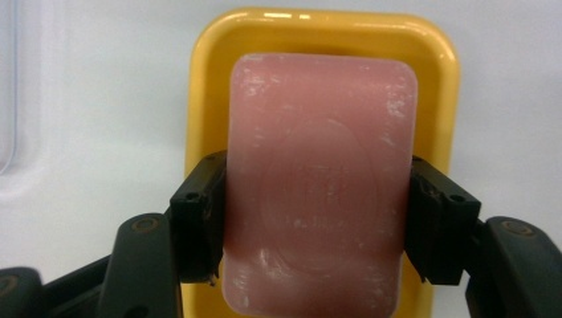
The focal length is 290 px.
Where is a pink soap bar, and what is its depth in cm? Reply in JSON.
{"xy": [322, 107], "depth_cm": 6.6}
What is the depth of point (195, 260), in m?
0.069
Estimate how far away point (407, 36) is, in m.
0.096
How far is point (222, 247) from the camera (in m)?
0.075
